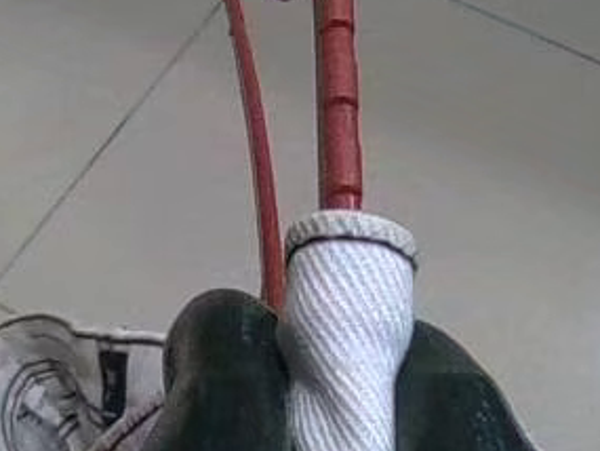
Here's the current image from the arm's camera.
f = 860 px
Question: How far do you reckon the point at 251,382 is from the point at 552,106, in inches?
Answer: 35.3

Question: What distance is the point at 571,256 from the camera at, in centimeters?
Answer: 83.5

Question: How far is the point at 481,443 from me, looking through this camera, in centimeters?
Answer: 6.6

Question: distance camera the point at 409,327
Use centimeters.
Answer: 7.9

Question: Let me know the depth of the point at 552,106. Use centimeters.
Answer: 91.5

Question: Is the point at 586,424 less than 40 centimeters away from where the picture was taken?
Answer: no

